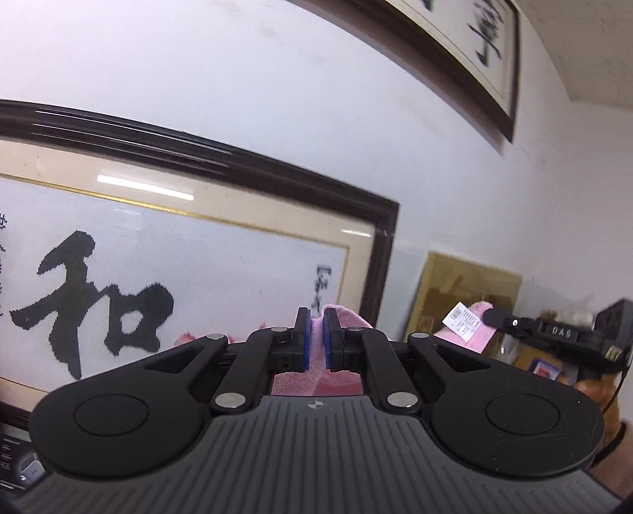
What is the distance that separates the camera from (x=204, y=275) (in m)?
0.35

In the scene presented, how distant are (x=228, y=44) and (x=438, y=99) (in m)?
0.41

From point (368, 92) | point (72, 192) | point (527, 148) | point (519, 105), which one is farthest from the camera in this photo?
point (527, 148)

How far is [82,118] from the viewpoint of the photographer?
0.24 m

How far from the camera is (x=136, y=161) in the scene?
0.957 feet

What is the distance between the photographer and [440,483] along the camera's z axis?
34 millimetres

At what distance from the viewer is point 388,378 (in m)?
0.07

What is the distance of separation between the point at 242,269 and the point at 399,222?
0.971 feet

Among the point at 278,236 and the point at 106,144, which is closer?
the point at 106,144

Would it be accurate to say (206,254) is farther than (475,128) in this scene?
No

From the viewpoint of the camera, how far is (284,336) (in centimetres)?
10.3

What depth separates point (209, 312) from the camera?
362 mm

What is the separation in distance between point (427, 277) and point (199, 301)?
1.428 ft

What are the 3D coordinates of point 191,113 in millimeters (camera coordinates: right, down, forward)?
(-157, -162, 318)

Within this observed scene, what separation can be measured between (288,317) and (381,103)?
1.237 feet

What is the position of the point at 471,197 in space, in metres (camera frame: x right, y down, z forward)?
(0.355, -0.106, 0.615)

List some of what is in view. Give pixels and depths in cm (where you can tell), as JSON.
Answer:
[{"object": "pink towel", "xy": [315, 332]}, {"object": "framed painting", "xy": [222, 253], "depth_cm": 36.3}]

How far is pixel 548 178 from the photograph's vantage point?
834 mm
